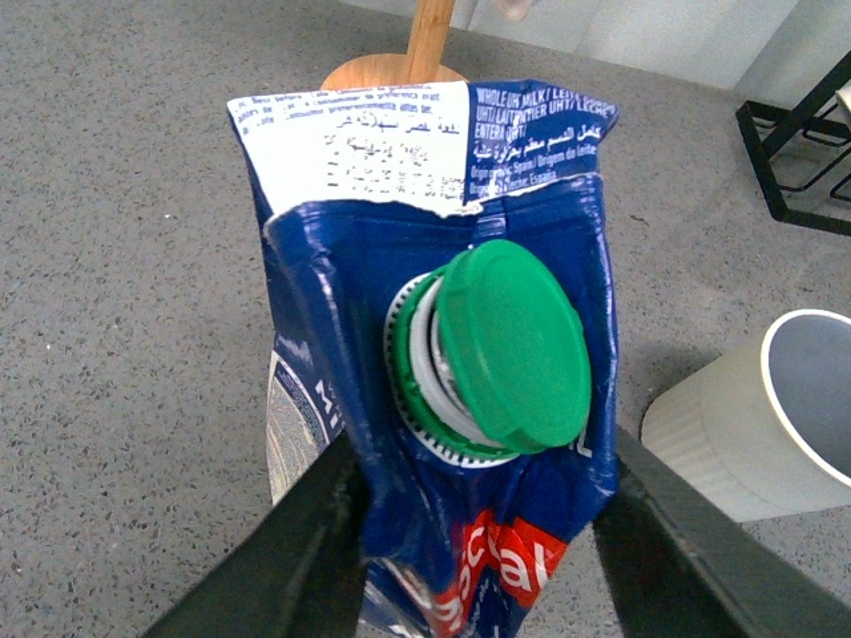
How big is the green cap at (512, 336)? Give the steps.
True size: about 2.8 cm
Edges: (482, 246), (549, 446)
Apparent size = sqrt((549 - 482)^2 + (446 - 246)^2) = 211 px
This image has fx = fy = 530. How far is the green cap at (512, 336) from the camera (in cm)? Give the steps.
Distance from the camera = focal length * true size / apparent size = 530 * 2.8 / 211 = 7.0 cm
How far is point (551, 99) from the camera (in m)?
0.088
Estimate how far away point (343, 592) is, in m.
0.080
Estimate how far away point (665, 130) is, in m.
0.447
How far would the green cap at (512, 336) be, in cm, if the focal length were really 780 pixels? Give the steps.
Distance from the camera = focal length * true size / apparent size = 780 * 2.8 / 211 = 10.4 cm
